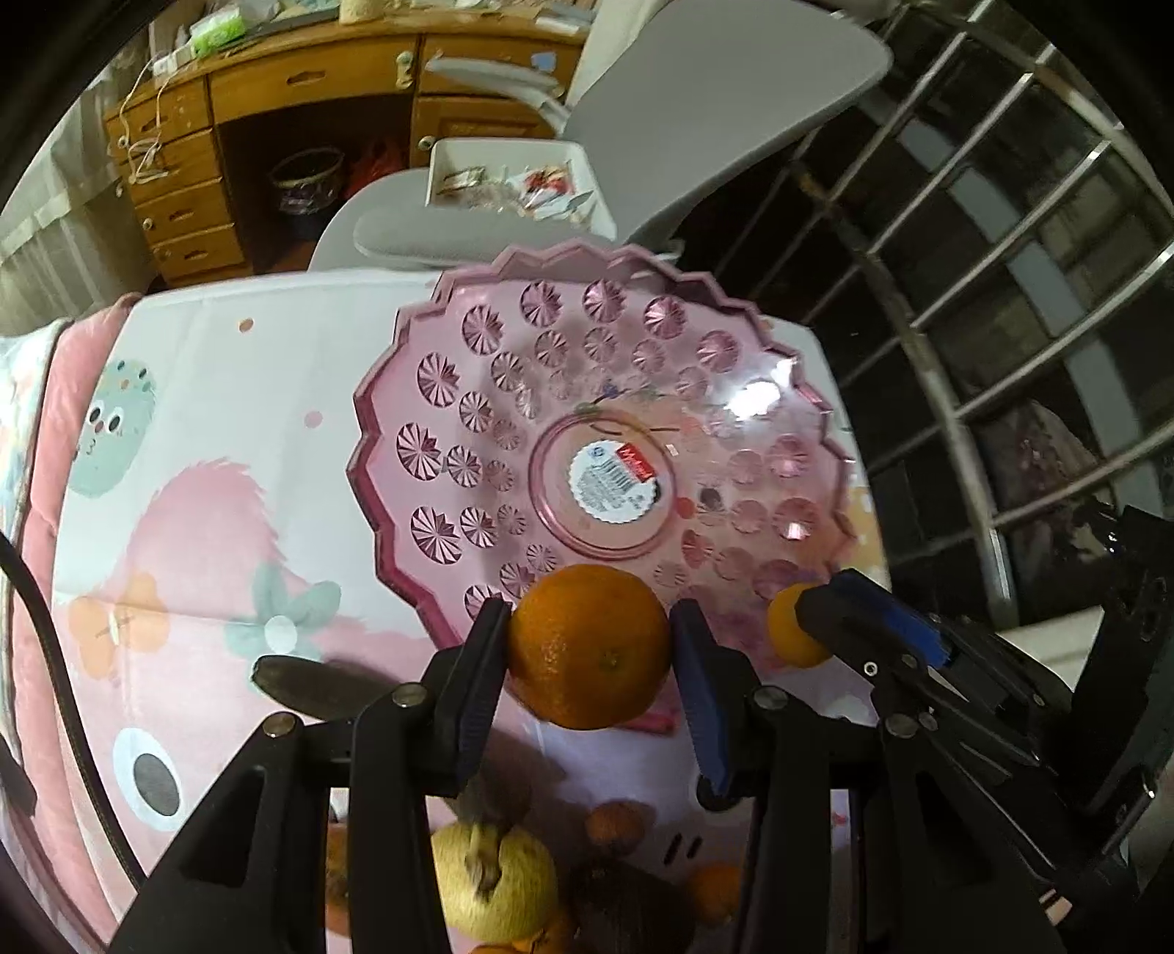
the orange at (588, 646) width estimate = 0.041 m
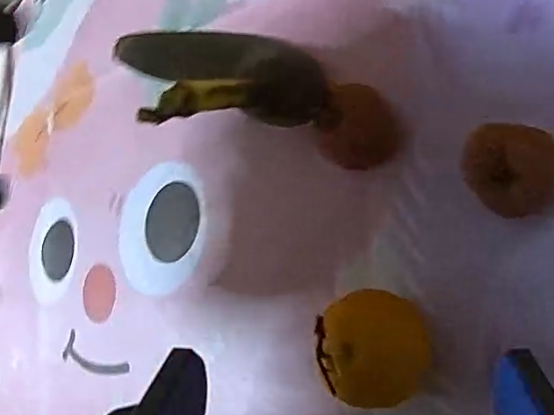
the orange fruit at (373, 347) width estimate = 0.037 m
